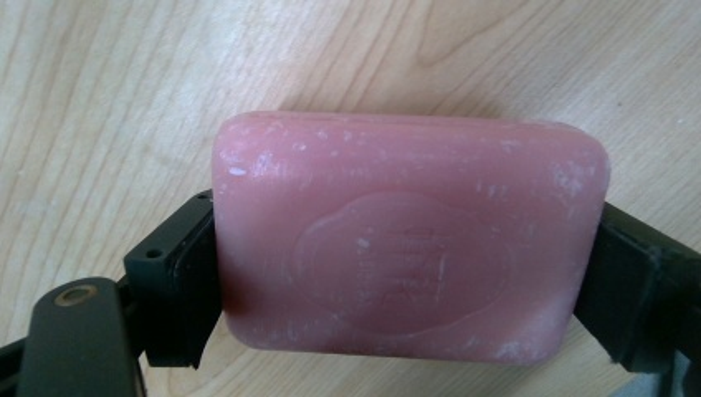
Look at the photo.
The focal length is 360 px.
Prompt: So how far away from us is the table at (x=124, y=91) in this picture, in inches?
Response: 3.8 inches.

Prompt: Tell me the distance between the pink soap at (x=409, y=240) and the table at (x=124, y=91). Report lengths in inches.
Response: Best guess: 3.4 inches.

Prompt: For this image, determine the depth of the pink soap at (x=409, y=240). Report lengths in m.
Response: It's about 0.069 meters away.

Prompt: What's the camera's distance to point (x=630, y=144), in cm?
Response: Somewhere near 9.7 centimeters.

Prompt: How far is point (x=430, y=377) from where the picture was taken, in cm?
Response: Looks like 13.0 centimeters.

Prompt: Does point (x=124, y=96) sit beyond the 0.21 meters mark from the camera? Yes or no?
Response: No.

